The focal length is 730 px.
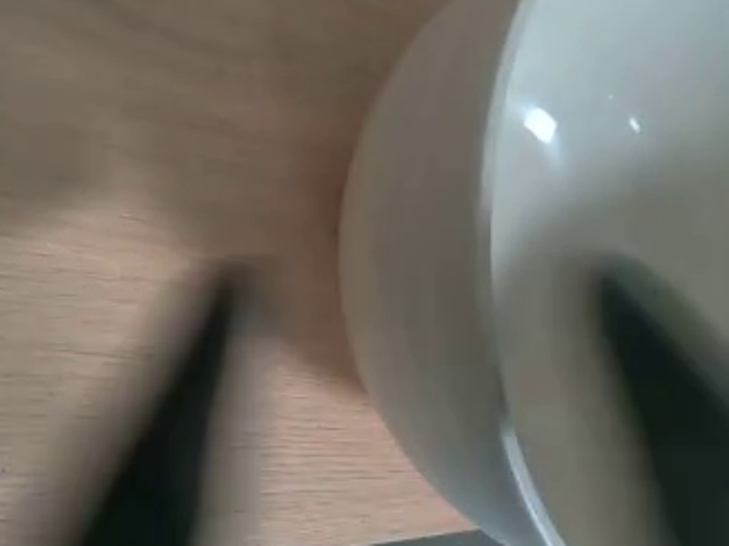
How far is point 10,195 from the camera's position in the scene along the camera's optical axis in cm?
10.6

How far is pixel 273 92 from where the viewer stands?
0.135 m

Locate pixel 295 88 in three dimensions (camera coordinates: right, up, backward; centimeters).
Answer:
(-1.3, 3.4, -13.8)

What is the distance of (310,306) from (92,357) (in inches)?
1.78

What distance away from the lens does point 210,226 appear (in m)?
0.128

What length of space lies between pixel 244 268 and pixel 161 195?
2.1 cm

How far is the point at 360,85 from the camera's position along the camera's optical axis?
0.148 m

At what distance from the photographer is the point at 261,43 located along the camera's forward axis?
13.3cm

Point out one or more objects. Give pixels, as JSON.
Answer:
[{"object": "bowl", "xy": [649, 148]}]

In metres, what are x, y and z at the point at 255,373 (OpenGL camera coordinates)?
(-0.021, -0.020, -0.141)

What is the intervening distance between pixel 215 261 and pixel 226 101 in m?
0.028

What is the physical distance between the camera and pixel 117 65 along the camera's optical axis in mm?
117

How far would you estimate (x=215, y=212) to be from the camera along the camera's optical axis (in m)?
0.128

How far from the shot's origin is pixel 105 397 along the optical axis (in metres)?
0.116
